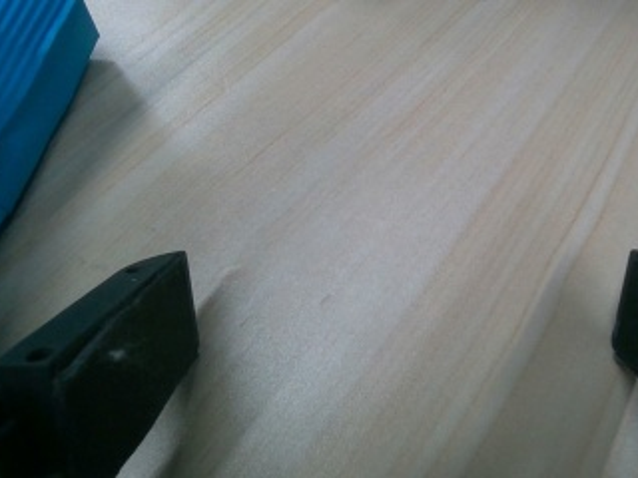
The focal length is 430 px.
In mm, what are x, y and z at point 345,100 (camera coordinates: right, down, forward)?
(8, -42, 131)

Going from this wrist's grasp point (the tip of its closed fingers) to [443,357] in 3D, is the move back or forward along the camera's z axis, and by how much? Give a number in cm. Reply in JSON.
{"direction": "back", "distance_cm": 1.7}

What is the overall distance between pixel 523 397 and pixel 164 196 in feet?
0.332

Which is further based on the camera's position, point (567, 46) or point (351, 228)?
point (567, 46)

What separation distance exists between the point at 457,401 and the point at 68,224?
0.347ft

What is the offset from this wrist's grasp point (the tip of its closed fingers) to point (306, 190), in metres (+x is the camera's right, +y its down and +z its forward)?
(-0.024, -0.021, 0.005)

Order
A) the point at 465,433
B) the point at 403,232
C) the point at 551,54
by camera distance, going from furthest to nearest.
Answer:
the point at 551,54, the point at 403,232, the point at 465,433

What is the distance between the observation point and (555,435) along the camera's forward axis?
0.086 m

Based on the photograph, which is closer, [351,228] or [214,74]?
[351,228]

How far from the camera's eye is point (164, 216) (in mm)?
117

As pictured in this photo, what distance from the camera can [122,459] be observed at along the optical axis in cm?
6.8

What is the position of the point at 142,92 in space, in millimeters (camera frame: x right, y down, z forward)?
(-53, -45, 138)

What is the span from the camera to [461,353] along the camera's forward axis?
95mm

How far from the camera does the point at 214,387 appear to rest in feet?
0.317

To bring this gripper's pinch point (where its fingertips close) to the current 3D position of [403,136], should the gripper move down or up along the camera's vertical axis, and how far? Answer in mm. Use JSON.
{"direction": "up", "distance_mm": 37}

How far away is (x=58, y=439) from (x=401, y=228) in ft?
0.264

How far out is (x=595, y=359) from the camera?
91mm

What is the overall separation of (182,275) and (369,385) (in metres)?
0.045

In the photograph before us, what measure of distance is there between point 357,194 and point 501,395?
0.060 m

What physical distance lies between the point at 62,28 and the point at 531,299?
5.14 inches

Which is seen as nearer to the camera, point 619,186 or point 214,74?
point 619,186

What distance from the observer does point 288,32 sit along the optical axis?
0.146m

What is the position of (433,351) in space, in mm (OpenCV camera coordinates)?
(26, 25, 96)

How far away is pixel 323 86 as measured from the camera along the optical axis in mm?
134

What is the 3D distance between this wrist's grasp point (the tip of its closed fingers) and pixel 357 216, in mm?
17

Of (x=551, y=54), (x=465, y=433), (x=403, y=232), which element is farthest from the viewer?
(x=551, y=54)

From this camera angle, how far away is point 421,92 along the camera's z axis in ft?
0.426
